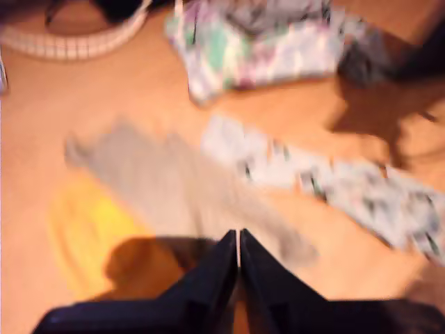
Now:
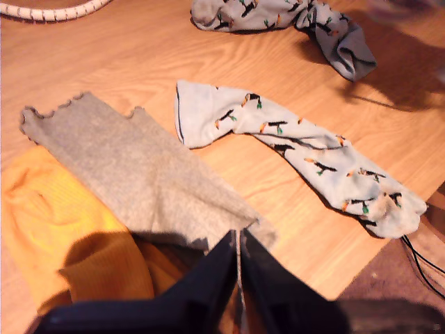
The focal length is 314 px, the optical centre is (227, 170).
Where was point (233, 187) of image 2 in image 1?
[269, 203]
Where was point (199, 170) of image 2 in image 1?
[234, 187]
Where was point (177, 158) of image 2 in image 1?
[212, 176]
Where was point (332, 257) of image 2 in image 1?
[379, 273]
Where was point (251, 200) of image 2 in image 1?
[289, 215]
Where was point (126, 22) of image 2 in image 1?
[156, 45]
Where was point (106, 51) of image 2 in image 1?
[138, 74]
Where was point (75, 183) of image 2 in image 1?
[117, 207]
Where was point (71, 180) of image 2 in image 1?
[113, 204]
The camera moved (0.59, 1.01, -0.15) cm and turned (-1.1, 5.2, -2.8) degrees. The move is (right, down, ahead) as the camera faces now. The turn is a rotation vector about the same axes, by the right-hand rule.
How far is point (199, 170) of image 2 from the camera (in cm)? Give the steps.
In image 1: (234, 187)
Lens distortion: small
With the camera's turn undone = (234, 187) rotated by (1.1, -5.2, 2.8) degrees = (205, 181)
Parallax in y = 181 - 170 = 11 px
Pixels from centre = 181 - 170 = 11 px
Depth = (focal length * move down - pixels from centre * move ahead) / parallax = (314 * 1.01 - 11 * (-0.15)) / 11 = (317.14 - (-1.65)) / 11 = 318.79 / 11 = 29.0 cm
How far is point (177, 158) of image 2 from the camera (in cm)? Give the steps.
In image 1: (212, 176)
Lens distortion: small
With the camera's turn undone = (212, 176) rotated by (1.1, -5.2, 2.8) degrees = (183, 169)
Parallax in y = 169 - 158 = 11 px
Pixels from centre = 169 - 170 = -1 px
Depth = (focal length * move down - pixels from centre * move ahead) / parallax = (314 * 1.01 - (-1) * (-0.15)) / 11 = (317.14 - 0.15) / 11 = 316.99 / 11 = 28.8 cm
